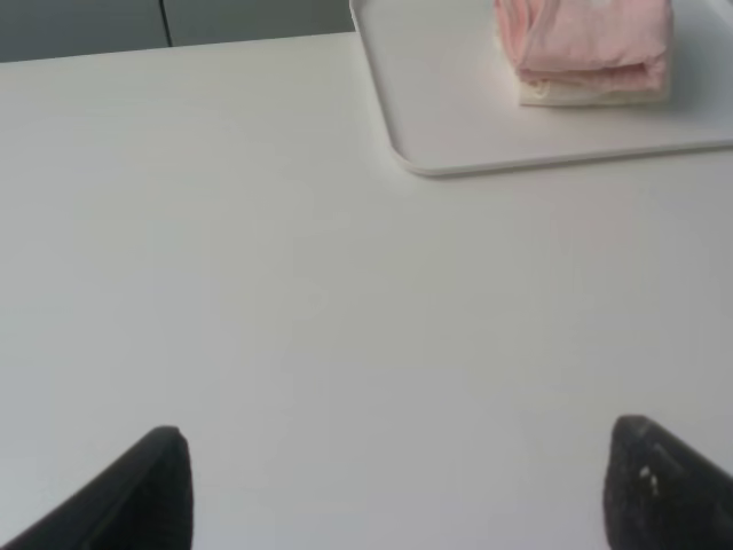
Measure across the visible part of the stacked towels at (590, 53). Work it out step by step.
Physical size ≈ 12.9 cm
Opposite edges: (505, 53), (670, 53)
Apparent size = 670 - 505 = 165 px
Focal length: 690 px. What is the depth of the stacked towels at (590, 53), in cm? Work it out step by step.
Depth = focal length × physical size / apparent size = 690 × 12.9 / 165 = 53.9 cm
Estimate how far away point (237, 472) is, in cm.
39.2
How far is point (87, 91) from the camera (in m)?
0.59
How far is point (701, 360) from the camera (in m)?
0.46
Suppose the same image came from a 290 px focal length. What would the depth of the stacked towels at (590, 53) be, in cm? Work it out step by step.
Depth = focal length × physical size / apparent size = 290 × 12.9 / 165 = 22.7 cm
